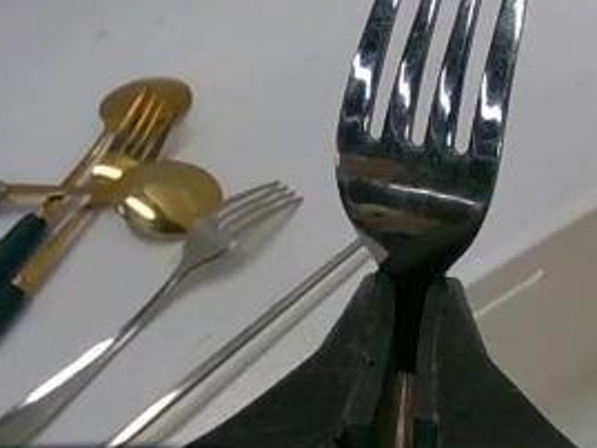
What distance separates pixel <529, 340> from the camera?
A: 27.0 cm
B: 57.7 cm
A
What distance separates pixel <558, 149> from the camera?
A: 8.3 cm
B: 22.7 cm
C: 37.6 cm
D: 13.7 cm
C
What distance separates pixel <34, 360> from the camera?
A: 64.5 cm
B: 37.1 cm
B
What distance separates pixel <447, 380> from the camera?
A: 13.8 cm
B: 9.7 cm
C: 6.7 cm
D: 19.8 cm
B
What distance separates pixel <7, 442> from the camera?
A: 35.0 cm
B: 19.7 cm
A
What distance separates pixel <5, 347> from the camera?
A: 20.1 cm
B: 37.9 cm
B
